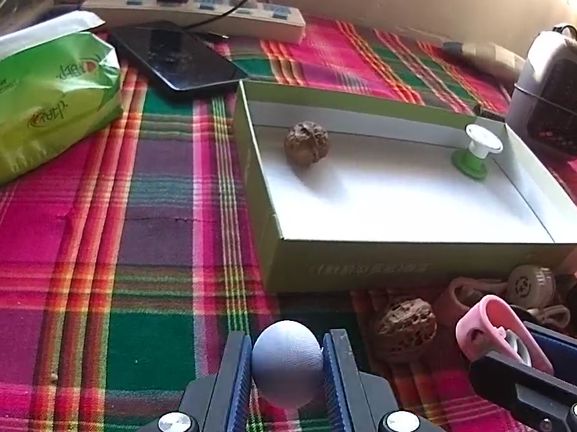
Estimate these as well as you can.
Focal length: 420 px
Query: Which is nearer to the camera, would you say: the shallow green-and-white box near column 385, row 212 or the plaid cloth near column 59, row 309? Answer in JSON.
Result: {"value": "plaid cloth"}
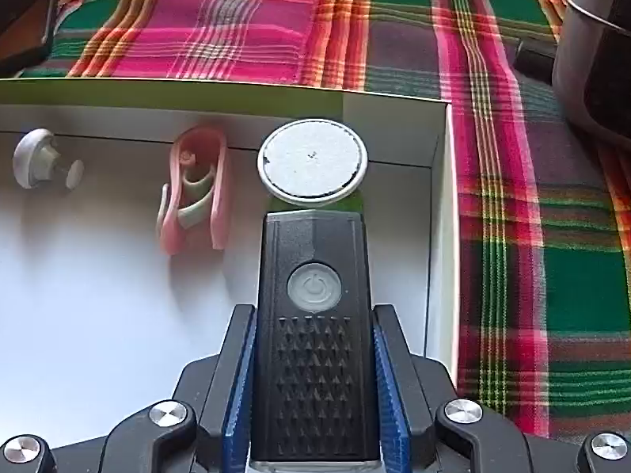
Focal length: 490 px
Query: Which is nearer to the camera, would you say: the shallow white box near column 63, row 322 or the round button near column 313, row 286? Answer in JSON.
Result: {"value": "round button"}
